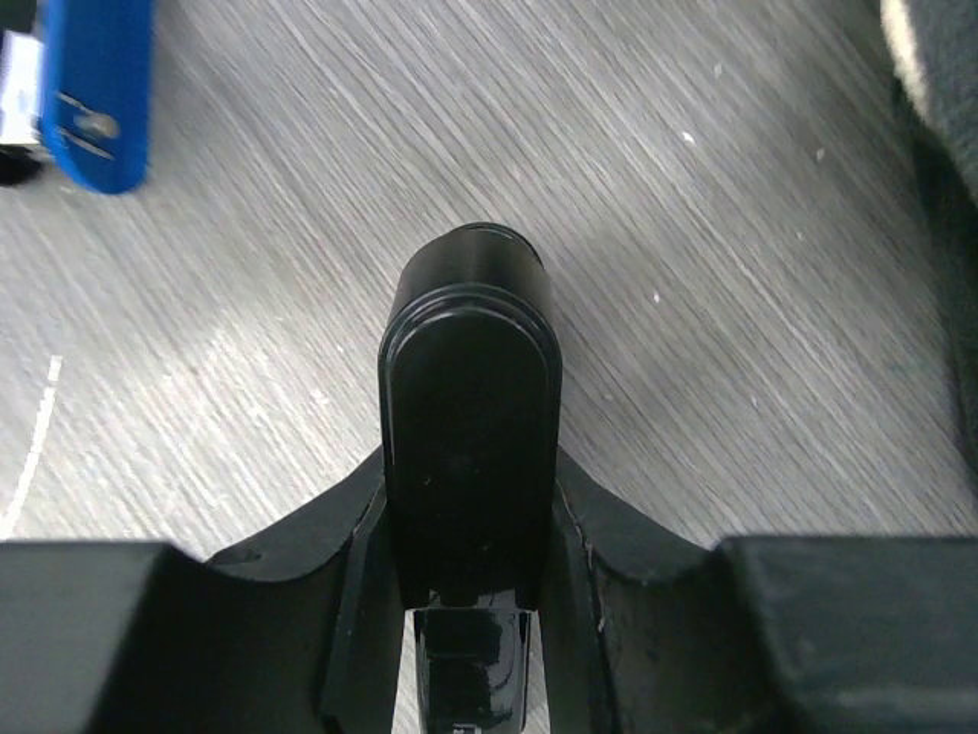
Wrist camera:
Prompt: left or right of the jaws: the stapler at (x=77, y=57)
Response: left

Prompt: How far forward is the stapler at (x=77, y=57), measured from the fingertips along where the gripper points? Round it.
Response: about 11 cm

